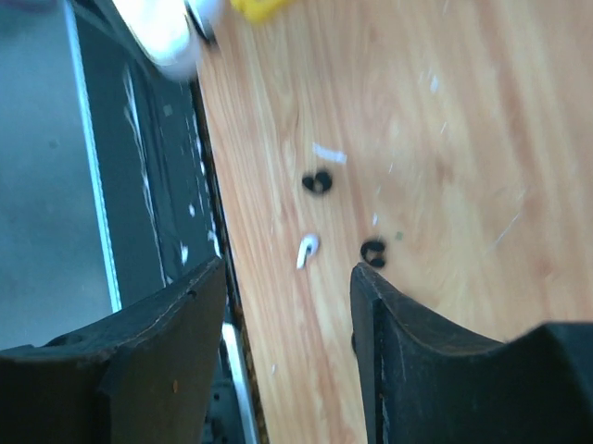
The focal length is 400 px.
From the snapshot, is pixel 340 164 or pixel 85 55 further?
pixel 85 55

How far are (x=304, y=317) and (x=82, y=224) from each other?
25.6 cm

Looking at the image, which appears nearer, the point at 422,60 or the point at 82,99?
the point at 422,60

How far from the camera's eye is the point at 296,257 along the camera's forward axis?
362mm

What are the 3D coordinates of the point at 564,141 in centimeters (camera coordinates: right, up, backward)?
(21.2, 6.4, -30.8)

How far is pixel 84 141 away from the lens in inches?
16.62

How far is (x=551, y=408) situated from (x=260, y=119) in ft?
1.197

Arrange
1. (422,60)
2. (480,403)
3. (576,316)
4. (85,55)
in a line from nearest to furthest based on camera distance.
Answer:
(480,403) < (576,316) < (422,60) < (85,55)

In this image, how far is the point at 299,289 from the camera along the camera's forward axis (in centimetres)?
36.1

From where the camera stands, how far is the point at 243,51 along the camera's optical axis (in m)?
0.381

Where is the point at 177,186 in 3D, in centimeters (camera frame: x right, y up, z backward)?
(-11.8, 3.5, -39.5)

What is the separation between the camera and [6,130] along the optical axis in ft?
1.477

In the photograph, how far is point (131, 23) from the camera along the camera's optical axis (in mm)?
146

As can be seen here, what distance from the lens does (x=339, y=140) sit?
13.97 inches

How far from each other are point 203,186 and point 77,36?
8.84 inches

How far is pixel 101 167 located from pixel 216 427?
28.4 cm

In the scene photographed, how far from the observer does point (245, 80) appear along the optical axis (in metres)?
0.380
